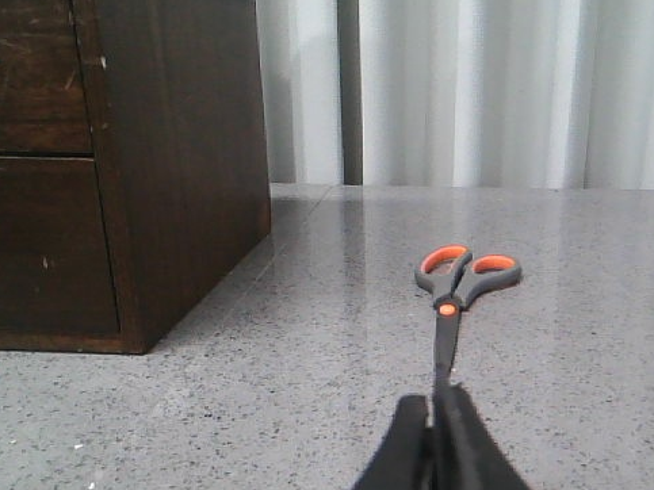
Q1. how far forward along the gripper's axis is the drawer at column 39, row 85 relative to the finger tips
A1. 9.4 inches

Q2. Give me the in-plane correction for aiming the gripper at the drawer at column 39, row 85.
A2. 7.6 inches left; 1.4 inches up

